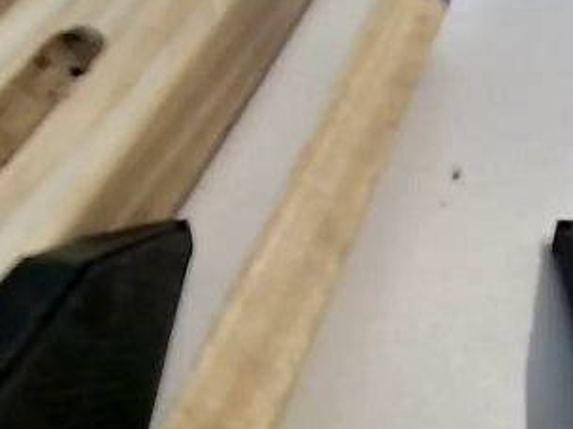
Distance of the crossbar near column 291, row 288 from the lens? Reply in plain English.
I'd estimate 7.5 cm.
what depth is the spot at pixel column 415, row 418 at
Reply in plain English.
Around 8.0 cm.
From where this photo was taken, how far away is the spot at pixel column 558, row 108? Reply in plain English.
Depth: 10.1 cm.
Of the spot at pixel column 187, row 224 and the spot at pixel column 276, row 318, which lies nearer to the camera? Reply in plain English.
It looks like the spot at pixel column 276, row 318 is nearer.
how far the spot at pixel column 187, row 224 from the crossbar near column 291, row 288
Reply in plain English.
About 3.0 cm, straight-line.
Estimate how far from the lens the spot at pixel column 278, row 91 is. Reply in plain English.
About 11.5 cm.
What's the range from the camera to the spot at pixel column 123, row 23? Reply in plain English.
About 10.1 cm from the camera.
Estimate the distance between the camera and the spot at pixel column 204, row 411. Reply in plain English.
Estimated at 6.7 cm.
